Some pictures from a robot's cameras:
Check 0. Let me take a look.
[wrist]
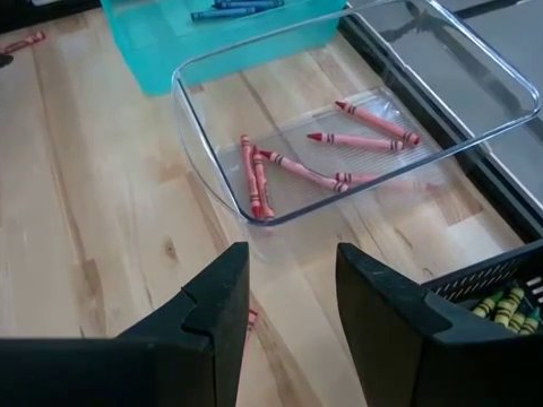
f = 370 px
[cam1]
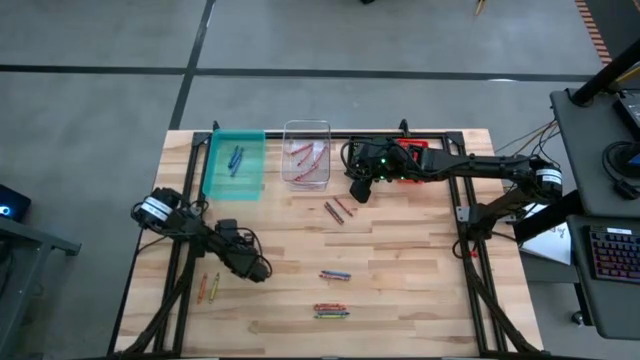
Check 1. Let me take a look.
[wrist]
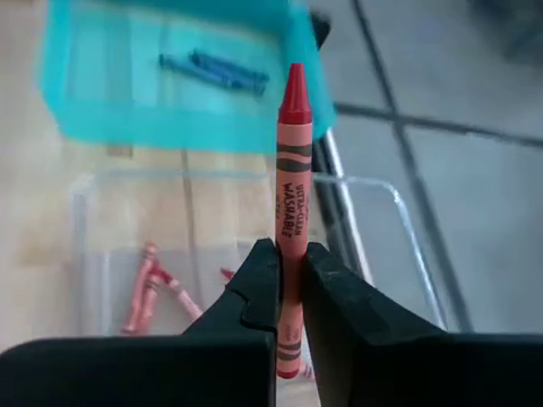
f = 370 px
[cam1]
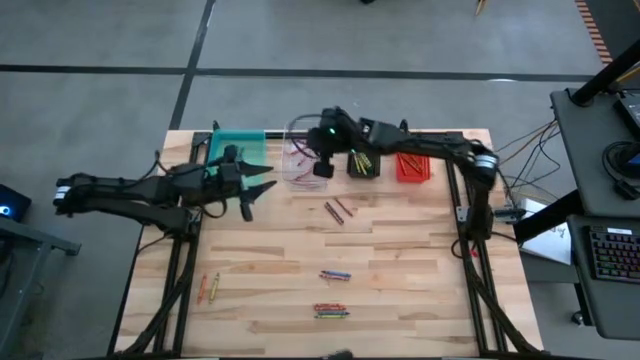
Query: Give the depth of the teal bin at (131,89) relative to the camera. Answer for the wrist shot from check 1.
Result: 36.1 centimeters.
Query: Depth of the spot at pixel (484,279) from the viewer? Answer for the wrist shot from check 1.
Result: 166.8 centimeters.
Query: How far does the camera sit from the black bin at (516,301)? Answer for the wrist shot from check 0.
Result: 28.1 centimeters.
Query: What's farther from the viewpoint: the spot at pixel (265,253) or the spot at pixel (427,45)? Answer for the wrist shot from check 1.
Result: The spot at pixel (427,45).
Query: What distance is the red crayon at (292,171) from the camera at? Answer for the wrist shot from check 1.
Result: 8.8 centimeters.
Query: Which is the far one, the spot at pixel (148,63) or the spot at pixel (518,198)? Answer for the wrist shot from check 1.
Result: The spot at pixel (518,198).
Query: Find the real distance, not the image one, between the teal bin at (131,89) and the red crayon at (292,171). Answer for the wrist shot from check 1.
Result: 32.6 centimeters.
